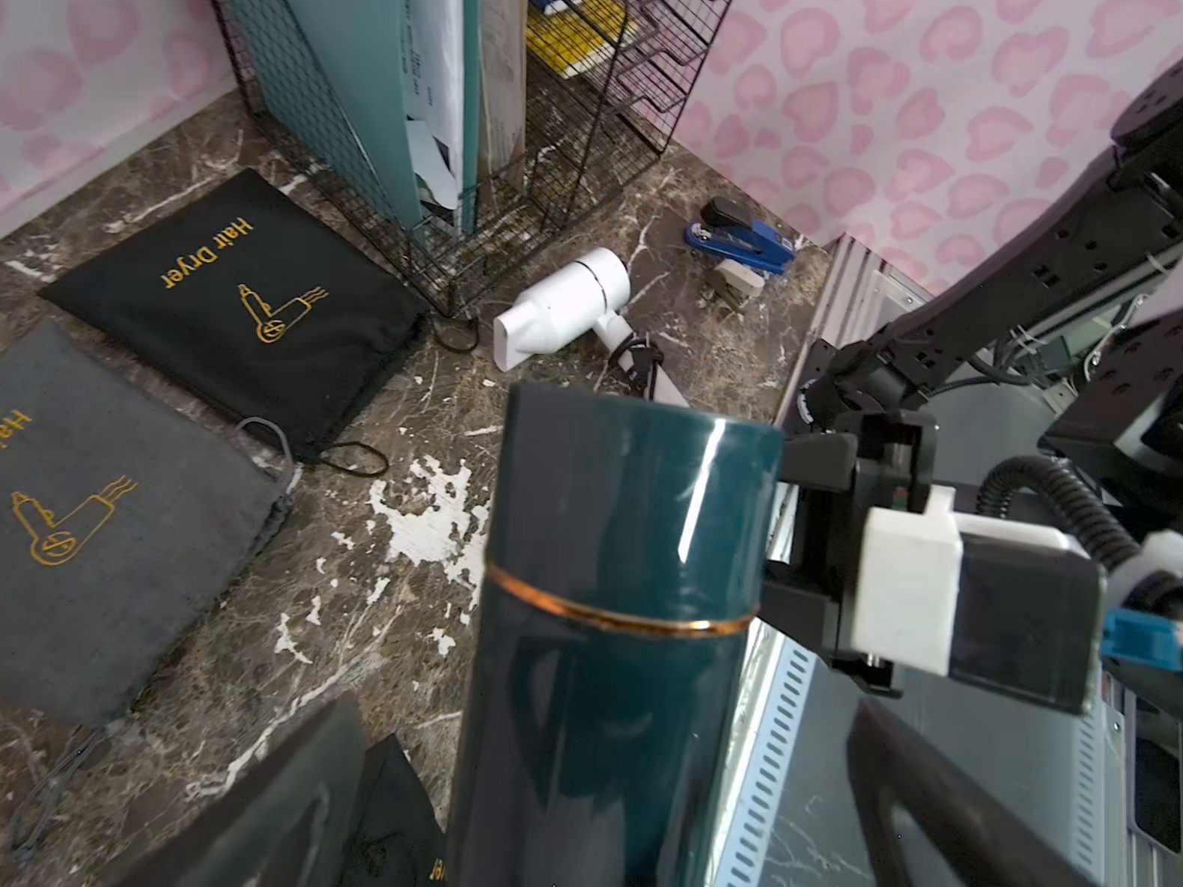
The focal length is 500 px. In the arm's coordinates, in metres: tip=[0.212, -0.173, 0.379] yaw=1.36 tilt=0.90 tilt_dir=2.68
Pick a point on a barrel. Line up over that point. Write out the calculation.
Barrel: pixel (614, 611)
Going straight down, the gripper lands at: (600, 720)
Offset right in the picture ~ -0.003 m
Offset up in the picture ~ 0.018 m
Picture right, in the arm's axes = (cos(yaw), sin(yaw)) = (cos(1.36), sin(1.36)) = (0.209, 0.978)
Picture up, in the arm's axes = (-sin(yaw), cos(yaw)) = (-0.978, 0.209)
Move = offset right * picture right + offset up * picture up = -0.003 * (0.209, 0.978) + 0.018 * (-0.978, 0.209) = (-0.018, 0.001) m
Goal = tip + move = (0.212, -0.173) + (-0.018, 0.001) = (0.194, -0.172) m
Length of the move = sqrt((-0.018)**2 + 0.001**2) = 0.018 m
Already lined up (within 0.02 m)? 0.018 < 0.02, so yes
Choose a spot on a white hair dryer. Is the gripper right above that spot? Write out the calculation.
White hair dryer: pixel (567, 308)
Going straight down, the gripper lands at: (600, 720)
Offset right in the picture ~ 0.060 m (as if seen from straight overhead; perspective puts the point's pixel left of the landing spot)
Offset up in the picture ~ 0.313 m
Picture right, in the arm's axes = (cos(yaw), sin(yaw)) = (cos(1.36), sin(1.36)) = (0.209, 0.978)
Picture up, in the arm's axes = (-sin(yaw), cos(yaw)) = (-0.978, 0.209)
Move = offset right * picture right + offset up * picture up = 0.060 * (0.209, 0.978) + 0.313 * (-0.978, 0.209) = (-0.294, 0.124) m
Goal = tip + move = (0.212, -0.173) + (-0.294, 0.124) = (-0.082, -0.049) m
Length of the move = sqrt((-0.294)**2 + 0.124**2) = 0.319 m
Lined up (within 0.02 m)? 0.319 >= 0.02, so no
